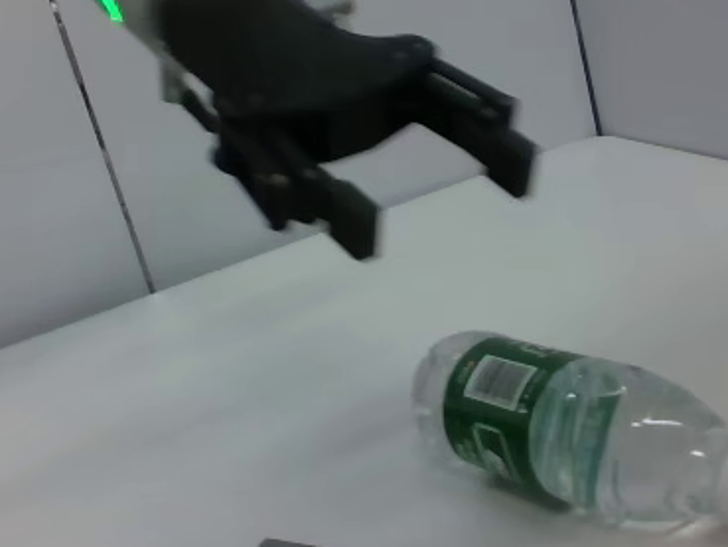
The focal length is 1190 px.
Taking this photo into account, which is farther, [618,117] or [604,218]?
[618,117]

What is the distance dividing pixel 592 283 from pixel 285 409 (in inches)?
8.05

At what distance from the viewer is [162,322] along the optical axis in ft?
2.792

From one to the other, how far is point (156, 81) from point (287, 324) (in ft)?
0.778

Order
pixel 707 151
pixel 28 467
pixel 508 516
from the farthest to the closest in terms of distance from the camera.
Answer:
pixel 707 151 → pixel 28 467 → pixel 508 516

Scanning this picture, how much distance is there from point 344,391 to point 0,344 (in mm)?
358

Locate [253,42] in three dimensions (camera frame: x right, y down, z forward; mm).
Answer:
(-40, -84, 432)

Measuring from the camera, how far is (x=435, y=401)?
0.526m

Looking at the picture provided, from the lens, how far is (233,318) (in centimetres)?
82.3

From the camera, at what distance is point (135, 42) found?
2.914ft

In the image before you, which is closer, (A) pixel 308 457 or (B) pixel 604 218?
(A) pixel 308 457

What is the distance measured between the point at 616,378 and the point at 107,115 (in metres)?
0.539

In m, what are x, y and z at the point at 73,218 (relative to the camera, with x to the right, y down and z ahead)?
(-0.220, -0.042, 0.908)

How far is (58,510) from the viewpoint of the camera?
0.617m

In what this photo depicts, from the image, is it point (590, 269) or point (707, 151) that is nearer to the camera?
point (590, 269)

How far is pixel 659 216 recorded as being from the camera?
80.2 centimetres

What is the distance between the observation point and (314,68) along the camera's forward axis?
42.6 cm

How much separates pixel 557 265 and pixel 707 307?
0.428ft

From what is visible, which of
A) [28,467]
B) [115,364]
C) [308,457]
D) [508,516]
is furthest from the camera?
[115,364]

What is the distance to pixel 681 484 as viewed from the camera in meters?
0.442

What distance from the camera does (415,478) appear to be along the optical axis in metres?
0.556

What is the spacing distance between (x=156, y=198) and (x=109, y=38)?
0.414 feet

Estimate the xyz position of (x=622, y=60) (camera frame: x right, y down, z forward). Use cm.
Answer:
(20.6, -17.0, 95.3)
